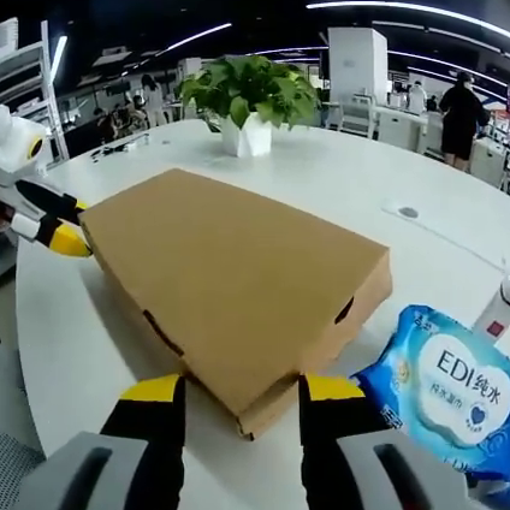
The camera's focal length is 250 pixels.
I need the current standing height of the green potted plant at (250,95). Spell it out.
twenty-six centimetres
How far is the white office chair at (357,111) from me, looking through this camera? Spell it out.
two hundred forty-five centimetres
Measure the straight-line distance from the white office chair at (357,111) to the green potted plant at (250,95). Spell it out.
two hundred eighty-two centimetres
